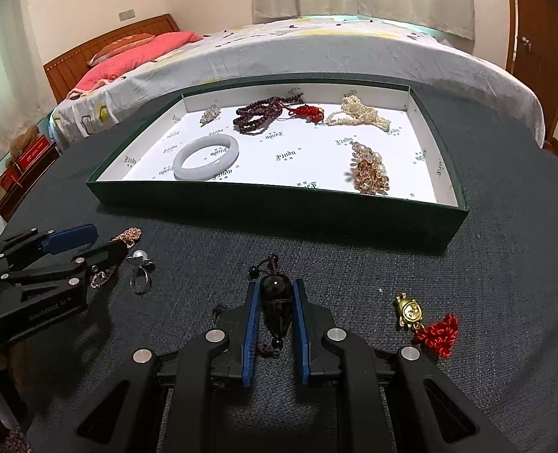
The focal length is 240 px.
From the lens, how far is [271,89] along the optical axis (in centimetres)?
27.9

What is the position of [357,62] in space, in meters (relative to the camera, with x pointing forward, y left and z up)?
(0.388, -0.161, 0.334)

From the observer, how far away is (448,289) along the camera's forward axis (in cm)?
11.3

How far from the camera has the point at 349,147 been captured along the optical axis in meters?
0.207

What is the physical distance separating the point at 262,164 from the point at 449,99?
0.386m

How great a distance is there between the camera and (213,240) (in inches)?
6.38

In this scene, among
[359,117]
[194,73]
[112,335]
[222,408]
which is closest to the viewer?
[222,408]

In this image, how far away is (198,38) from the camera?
122.9 cm

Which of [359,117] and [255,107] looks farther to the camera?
[255,107]

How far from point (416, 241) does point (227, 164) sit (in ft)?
0.541

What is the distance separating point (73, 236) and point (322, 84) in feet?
1.041

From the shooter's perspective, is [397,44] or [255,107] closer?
[255,107]

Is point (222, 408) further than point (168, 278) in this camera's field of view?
No

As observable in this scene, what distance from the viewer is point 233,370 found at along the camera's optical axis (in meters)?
0.061

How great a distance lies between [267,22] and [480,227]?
6.454 ft

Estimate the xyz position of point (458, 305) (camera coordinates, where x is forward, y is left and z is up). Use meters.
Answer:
(0.105, -0.104, -0.045)

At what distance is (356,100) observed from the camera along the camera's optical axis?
0.807 ft

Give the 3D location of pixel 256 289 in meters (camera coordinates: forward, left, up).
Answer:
(0.108, 0.010, -0.029)

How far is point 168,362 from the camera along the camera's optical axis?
0.062 m

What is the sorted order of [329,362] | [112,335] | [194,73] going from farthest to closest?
[194,73], [112,335], [329,362]

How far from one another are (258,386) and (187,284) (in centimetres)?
7.7

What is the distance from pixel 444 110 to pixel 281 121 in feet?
0.845

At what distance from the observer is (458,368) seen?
0.272ft
